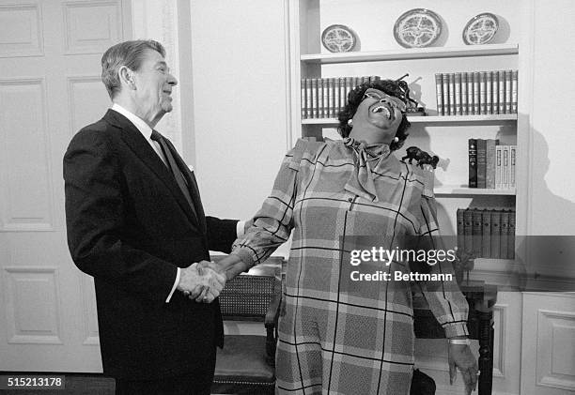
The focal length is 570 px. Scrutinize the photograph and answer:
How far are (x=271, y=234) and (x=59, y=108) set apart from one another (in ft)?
6.48

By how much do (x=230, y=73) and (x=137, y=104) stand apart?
1.52m

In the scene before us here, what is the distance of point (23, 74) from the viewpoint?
126 inches

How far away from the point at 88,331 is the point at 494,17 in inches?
110

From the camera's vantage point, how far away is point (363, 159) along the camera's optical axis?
66.1 inches

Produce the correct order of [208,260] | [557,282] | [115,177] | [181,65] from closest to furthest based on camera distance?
[115,177], [208,260], [557,282], [181,65]

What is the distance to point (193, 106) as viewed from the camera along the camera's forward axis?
3.15 m

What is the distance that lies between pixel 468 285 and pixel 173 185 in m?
1.64

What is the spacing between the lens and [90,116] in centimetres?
319

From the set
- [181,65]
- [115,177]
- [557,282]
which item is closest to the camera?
[115,177]

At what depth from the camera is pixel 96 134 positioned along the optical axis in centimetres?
148

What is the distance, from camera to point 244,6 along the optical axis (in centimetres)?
305

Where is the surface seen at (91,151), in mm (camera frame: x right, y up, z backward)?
(-499, 117, -1458)

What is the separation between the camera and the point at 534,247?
9.06 feet

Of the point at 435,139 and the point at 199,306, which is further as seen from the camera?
the point at 435,139

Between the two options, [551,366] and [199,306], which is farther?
[551,366]

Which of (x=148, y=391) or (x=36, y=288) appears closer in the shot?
(x=148, y=391)

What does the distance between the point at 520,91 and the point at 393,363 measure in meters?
1.77

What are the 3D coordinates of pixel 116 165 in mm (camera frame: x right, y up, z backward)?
(-446, 83, -1488)

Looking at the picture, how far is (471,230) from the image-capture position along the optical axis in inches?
116

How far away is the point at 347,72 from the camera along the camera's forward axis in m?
3.27

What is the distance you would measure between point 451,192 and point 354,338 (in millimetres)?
1567

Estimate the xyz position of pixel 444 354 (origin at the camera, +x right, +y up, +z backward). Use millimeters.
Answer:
(863, -861, -3141)
